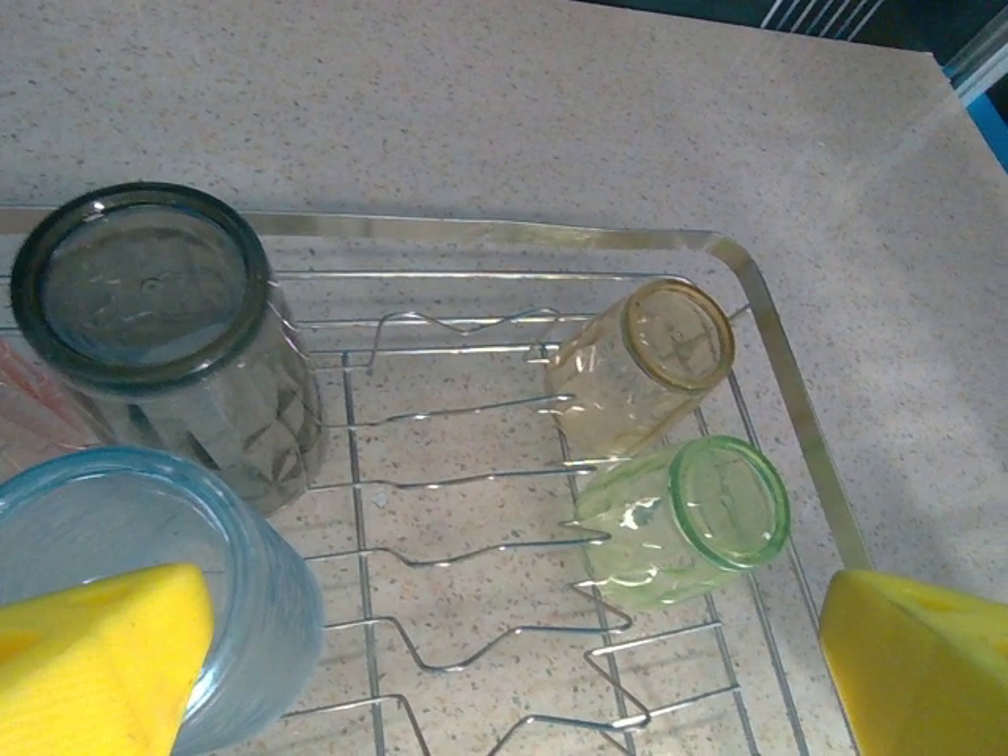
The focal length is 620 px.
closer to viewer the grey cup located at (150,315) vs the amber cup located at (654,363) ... grey cup
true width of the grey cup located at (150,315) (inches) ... 2.3
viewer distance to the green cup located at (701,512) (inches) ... 9.5
